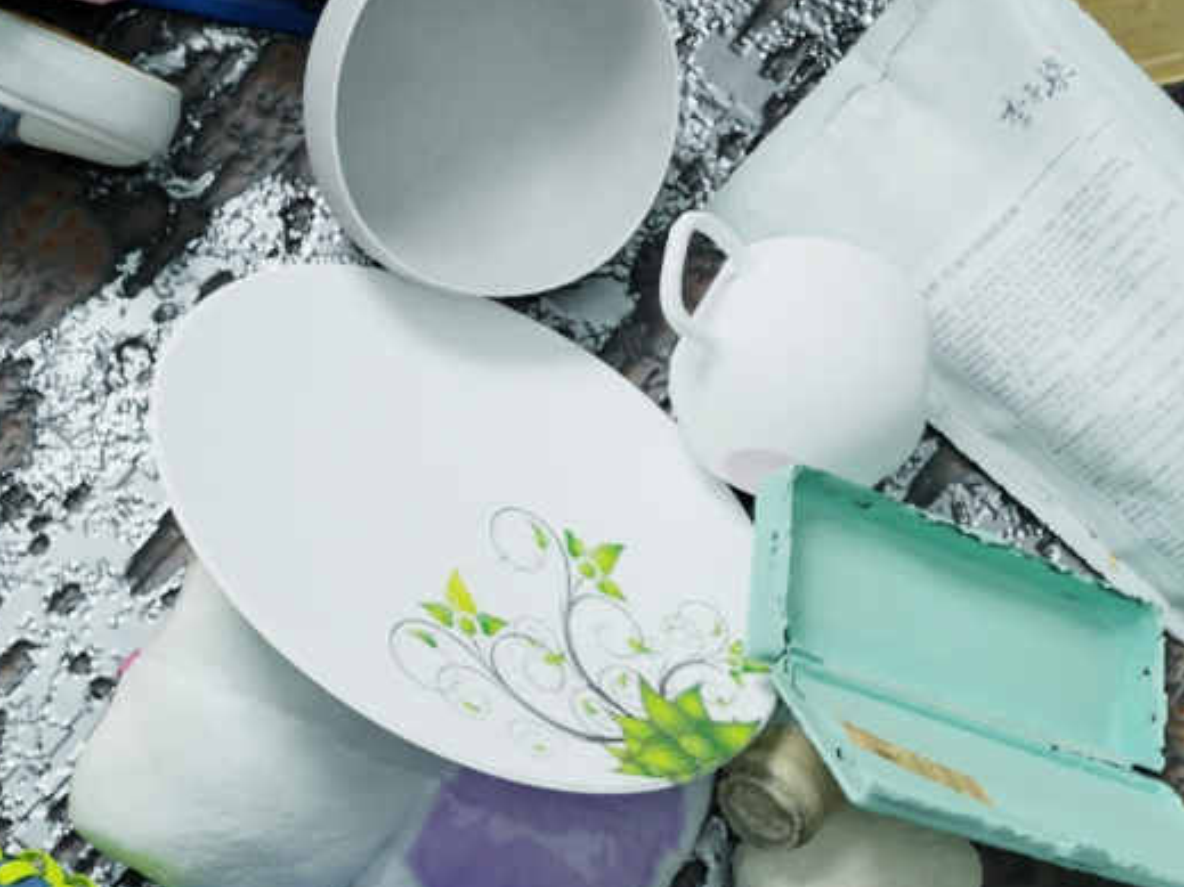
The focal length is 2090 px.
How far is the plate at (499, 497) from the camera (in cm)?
69.0
